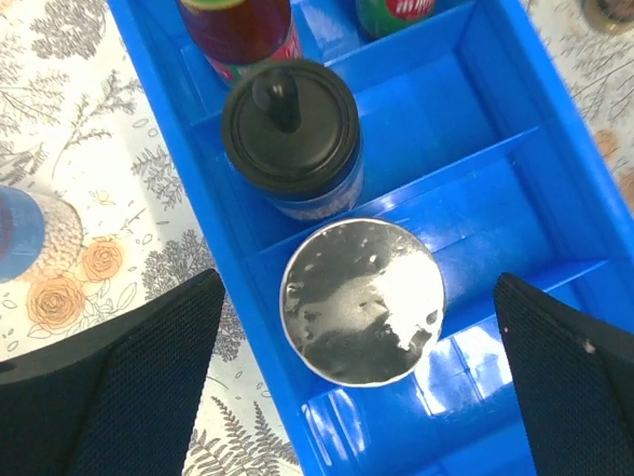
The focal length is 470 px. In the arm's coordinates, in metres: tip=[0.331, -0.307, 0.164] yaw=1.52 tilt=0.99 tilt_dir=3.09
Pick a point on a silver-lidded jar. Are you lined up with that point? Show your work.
Silver-lidded jar: pixel (362, 282)
Where the gripper would land if lowered vertically: (360, 280)
Error right in the picture ≈ 0.001 m
Error up in the picture ≈ -0.001 m
Picture right, in the arm's axes = (cos(yaw), sin(yaw)) = (cos(1.52), sin(1.52)) = (0.051, 0.999)
Picture up, in the arm's axes = (-sin(yaw), cos(yaw)) = (-0.999, 0.051)
Move = error right × picture right + error up × picture up = 0.001 × (0.051, 0.999) + (-0.001) × (-0.999, 0.051) = (0.001, 0.001) m
New position = tip + move = (0.331, -0.307) + (0.001, 0.001) = (0.332, -0.306) m
Distance to move = √(0.001² + 0.001²) = 0.001 m
Lined up (within 0.02 m)? 0.001 < 0.02, so yes
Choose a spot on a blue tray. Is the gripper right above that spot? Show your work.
Blue tray: pixel (486, 174)
Where the gripper would land if lowered vertically: (360, 280)
Error right in the picture ≈ 0.085 m
Error up in the picture ≈ 0.069 m
Picture right, in the arm's axes = (cos(yaw), sin(yaw)) = (cos(1.52), sin(1.52)) = (0.051, 0.999)
Picture up, in the arm's axes = (-sin(yaw), cos(yaw)) = (-0.999, 0.051)
Move = error right × picture right + error up × picture up = 0.085 × (0.051, 0.999) + 0.069 × (-0.999, 0.051) = (-0.065, 0.088) m
New position = tip + move = (0.331, -0.307) + (-0.065, 0.088) = (0.266, -0.219) m
Distance to move = √((-0.065)² + 0.088²) = 0.109 m
Lined up (within 0.02 m)? 0.109 ≥ 0.02, so no
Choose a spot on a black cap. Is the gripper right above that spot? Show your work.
Black cap: pixel (289, 119)
Where the gripper would land if lowered vertically: (360, 280)
Error right in the picture ≈ -0.029 m
Error up in the picture ≈ 0.064 m
Picture right, in the arm's axes = (cos(yaw), sin(yaw)) = (cos(1.52), sin(1.52)) = (0.051, 0.999)
Picture up, in the arm's axes = (-sin(yaw), cos(yaw)) = (-0.999, 0.051)
Move = error right × picture right + error up × picture up = -0.029 × (0.051, 0.999) + 0.064 × (-0.999, 0.051) = (-0.065, -0.026) m
New position = tip + move = (0.331, -0.307) + (-0.065, -0.026) = (0.266, -0.333) m
Distance to move = √((-0.065)² + (-0.026)²) = 0.070 m
Lined up (within 0.02 m)? 0.070 ≥ 0.02, so no
